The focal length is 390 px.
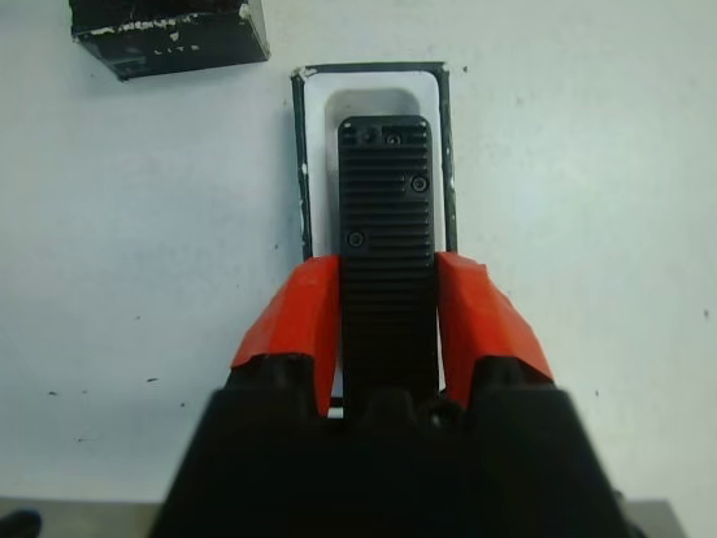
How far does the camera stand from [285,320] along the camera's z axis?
8.3 cm

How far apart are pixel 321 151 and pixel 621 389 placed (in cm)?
14.0

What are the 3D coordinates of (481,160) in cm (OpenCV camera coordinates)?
(4.6, -4.0, 14.5)

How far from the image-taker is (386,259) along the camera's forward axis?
4.50 inches

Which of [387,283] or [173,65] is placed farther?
[173,65]

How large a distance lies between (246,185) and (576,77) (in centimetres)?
12.9

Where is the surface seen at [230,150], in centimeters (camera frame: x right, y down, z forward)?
(-4.6, -4.3, 14.8)

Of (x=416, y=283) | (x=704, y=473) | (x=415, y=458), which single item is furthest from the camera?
(x=704, y=473)

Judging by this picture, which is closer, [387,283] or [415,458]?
[415,458]

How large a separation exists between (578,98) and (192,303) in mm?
162

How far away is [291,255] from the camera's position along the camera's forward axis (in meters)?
0.145

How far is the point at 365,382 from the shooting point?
110mm

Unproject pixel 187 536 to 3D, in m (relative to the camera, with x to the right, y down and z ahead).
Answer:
(-0.019, 0.029, 0.042)

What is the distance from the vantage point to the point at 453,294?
0.093 meters

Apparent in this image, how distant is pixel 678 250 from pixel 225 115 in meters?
0.177

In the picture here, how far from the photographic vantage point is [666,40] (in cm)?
14.4

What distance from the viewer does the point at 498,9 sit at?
14.7 centimetres

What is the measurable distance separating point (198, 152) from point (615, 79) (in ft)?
0.515

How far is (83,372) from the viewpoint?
5.73 inches

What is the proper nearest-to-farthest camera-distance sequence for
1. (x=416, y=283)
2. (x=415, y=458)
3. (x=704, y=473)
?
1. (x=415, y=458)
2. (x=416, y=283)
3. (x=704, y=473)

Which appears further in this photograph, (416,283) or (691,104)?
(691,104)

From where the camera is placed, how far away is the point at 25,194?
150 millimetres
